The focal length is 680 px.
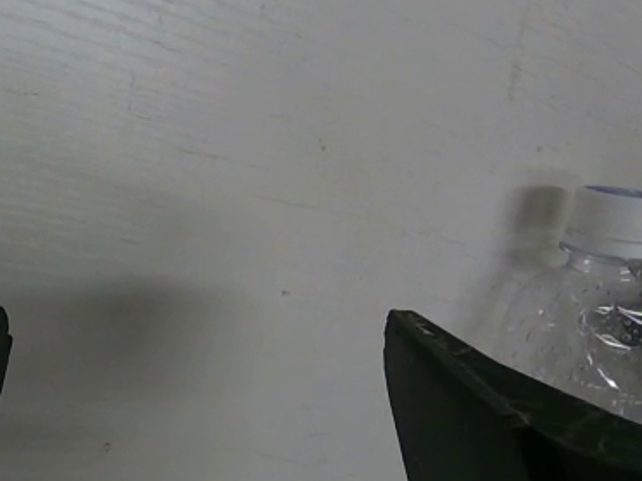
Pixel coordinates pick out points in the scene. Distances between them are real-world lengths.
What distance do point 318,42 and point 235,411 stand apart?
0.395 feet

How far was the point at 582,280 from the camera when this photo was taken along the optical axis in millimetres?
256

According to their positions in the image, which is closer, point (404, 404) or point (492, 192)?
point (404, 404)

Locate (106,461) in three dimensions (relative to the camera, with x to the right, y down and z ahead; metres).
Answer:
(-0.066, 0.068, 0.201)

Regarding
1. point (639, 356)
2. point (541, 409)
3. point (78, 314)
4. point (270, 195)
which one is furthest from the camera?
point (639, 356)

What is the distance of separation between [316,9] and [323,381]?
0.12 metres

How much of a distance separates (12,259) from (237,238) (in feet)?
0.22

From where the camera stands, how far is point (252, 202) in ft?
0.67

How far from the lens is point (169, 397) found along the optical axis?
0.21 meters

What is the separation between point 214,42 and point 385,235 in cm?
9.1

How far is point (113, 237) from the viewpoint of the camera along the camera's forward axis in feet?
0.60

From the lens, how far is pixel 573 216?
259 millimetres

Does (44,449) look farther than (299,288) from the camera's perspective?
No

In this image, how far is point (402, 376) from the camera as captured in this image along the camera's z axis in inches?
5.45

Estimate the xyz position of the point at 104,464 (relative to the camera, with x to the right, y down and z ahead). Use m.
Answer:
(-0.067, 0.069, 0.201)

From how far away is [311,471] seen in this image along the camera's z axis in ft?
0.82

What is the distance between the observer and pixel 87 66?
166mm

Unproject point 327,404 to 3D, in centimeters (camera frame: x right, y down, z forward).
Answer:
(0.2, 5.9, 24.6)

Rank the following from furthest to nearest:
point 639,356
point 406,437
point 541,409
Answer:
point 639,356 → point 406,437 → point 541,409

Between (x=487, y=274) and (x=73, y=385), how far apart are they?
6.39 inches

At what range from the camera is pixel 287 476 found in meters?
0.24

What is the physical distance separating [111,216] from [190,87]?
0.04m

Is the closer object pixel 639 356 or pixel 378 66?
pixel 378 66
